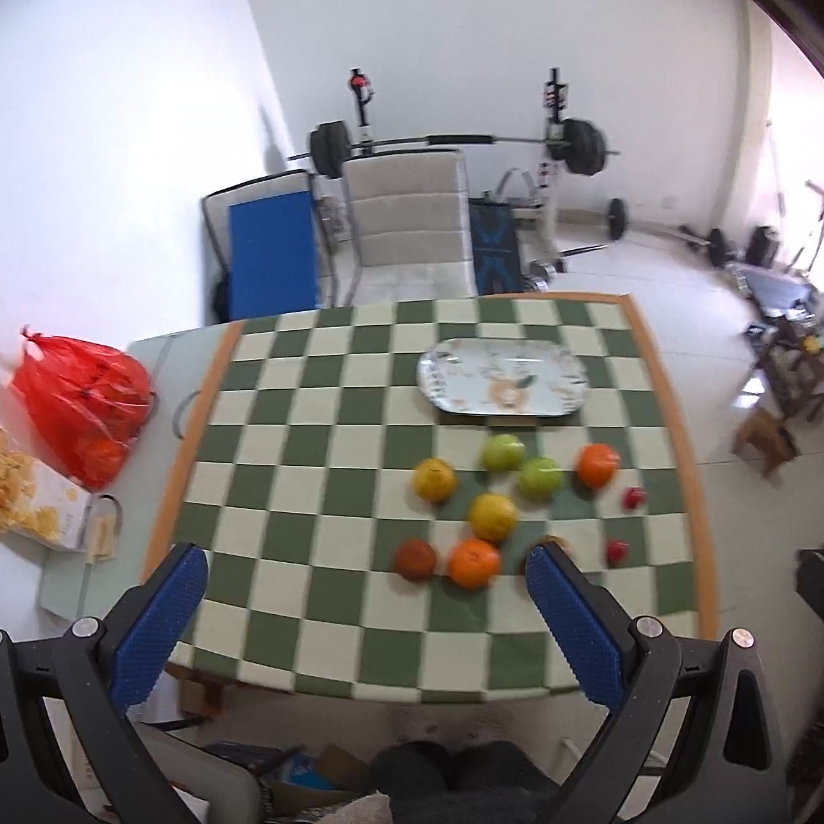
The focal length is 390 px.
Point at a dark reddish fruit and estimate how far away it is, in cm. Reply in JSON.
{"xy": [412, 559], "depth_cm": 44.9}
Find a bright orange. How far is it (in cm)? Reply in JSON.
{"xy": [473, 565], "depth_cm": 42.5}
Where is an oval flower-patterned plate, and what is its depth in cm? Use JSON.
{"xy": [469, 376], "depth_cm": 61.4}
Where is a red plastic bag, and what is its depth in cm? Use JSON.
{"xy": [85, 393], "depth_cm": 57.0}
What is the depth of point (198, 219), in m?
1.119
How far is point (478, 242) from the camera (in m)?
1.704
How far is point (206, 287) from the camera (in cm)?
121.5
